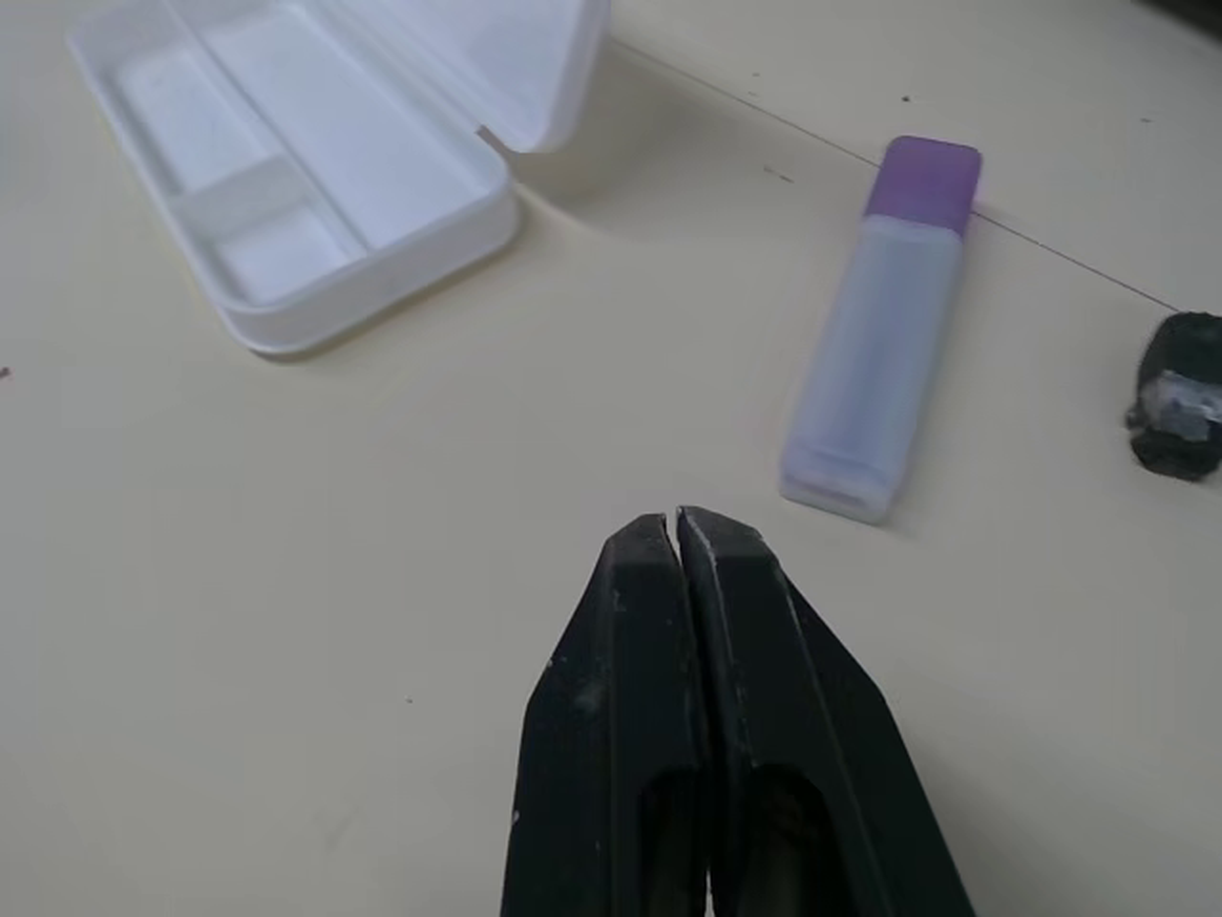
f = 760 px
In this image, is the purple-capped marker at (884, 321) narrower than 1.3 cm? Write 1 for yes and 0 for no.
0

